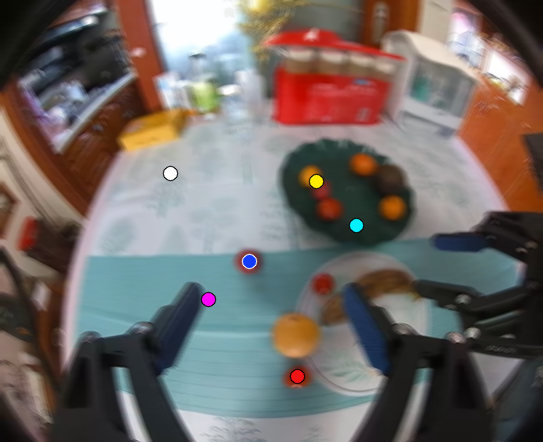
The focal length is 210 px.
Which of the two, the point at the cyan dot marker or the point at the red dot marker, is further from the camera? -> The point at the cyan dot marker.
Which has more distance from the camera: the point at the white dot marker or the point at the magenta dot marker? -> The point at the white dot marker.
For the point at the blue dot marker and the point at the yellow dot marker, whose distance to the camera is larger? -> The point at the yellow dot marker.
